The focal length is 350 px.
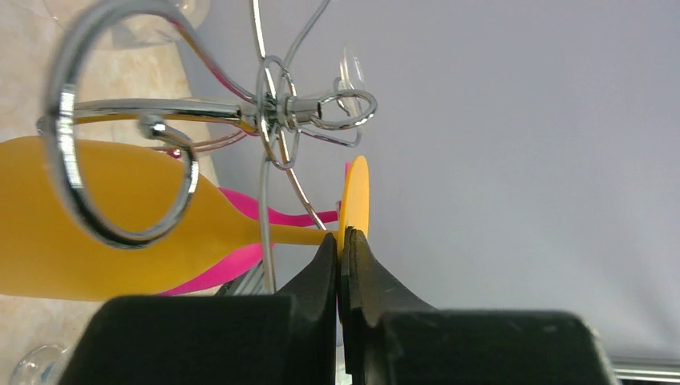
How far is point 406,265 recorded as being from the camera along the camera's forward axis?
2.464 ft

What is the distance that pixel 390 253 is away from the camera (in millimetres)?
746

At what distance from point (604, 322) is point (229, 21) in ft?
3.11

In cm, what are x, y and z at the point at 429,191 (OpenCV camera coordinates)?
(16.2, -0.3, 67.0)

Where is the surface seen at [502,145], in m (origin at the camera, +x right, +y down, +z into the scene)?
(0.276, -0.083, 0.609)

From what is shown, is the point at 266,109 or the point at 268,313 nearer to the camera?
the point at 268,313

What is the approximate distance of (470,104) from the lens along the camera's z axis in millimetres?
591

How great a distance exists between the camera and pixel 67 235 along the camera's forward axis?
0.459ft

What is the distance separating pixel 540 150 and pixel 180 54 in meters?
0.64

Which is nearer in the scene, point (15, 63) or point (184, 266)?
point (184, 266)

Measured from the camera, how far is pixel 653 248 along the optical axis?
63.3cm

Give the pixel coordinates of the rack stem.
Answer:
[121,233]

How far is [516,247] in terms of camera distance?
68.5cm

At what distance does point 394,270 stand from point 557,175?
0.37 meters

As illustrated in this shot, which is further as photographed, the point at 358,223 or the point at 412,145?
the point at 412,145

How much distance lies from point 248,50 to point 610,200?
70.4cm

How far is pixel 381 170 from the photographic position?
0.67 m

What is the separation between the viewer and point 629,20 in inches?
19.78
